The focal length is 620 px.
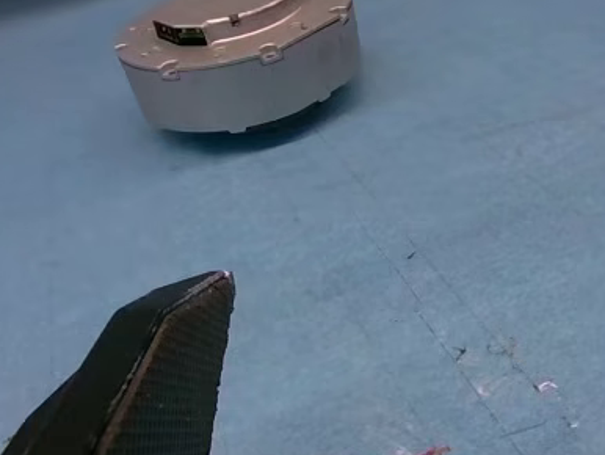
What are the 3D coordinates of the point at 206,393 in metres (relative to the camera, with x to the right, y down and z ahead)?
(-0.014, 0.025, 0.095)

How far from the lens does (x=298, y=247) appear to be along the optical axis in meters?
0.21

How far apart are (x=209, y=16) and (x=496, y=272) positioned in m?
0.15

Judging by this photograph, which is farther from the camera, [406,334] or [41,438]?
[406,334]

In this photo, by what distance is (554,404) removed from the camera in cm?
14.7

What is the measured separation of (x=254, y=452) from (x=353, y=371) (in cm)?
3.3

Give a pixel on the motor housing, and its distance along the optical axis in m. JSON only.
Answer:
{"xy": [239, 50], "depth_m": 0.240}

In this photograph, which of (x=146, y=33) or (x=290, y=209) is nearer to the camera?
(x=290, y=209)

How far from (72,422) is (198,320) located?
2.7 cm

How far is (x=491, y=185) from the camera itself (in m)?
0.21

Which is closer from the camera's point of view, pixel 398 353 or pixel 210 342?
pixel 210 342

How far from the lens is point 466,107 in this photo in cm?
25.4

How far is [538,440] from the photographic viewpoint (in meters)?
0.14

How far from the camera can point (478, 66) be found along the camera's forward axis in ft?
0.91

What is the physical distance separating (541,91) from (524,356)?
14.0 cm

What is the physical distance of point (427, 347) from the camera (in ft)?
0.55

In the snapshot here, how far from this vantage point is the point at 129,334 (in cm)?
8.0

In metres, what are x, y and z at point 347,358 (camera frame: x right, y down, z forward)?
(0.013, 0.036, 0.172)
